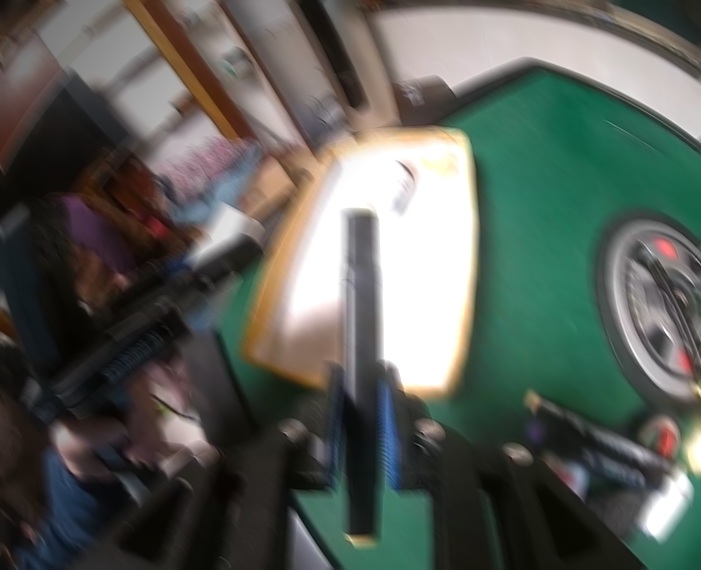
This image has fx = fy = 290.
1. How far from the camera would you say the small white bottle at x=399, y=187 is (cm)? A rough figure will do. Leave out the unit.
27
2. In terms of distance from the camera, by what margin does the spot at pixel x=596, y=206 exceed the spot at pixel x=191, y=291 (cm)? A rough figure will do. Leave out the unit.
7
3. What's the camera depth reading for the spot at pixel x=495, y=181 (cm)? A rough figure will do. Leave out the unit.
27
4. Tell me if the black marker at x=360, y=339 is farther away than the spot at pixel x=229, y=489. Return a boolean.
True
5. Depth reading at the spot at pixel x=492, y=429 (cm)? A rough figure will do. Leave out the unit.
16
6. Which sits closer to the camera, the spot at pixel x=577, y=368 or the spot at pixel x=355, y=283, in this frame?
spot at pixel x=355, y=283
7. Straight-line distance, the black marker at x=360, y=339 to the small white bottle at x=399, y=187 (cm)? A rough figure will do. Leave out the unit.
20
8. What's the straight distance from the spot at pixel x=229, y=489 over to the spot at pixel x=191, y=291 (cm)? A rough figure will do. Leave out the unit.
11
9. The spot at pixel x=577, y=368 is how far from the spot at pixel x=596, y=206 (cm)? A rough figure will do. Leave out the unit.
17
